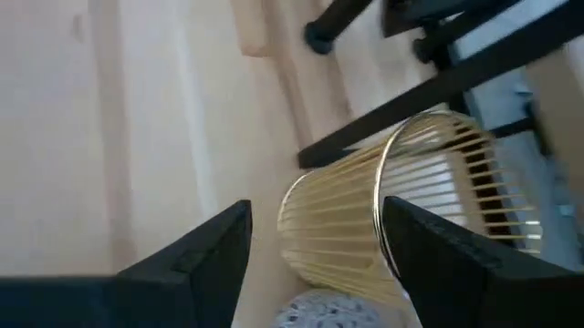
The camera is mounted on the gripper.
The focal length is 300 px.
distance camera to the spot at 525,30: 9cm
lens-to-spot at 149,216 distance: 15cm
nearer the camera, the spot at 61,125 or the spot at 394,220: the spot at 394,220
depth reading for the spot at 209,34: 19cm
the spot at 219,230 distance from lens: 8cm
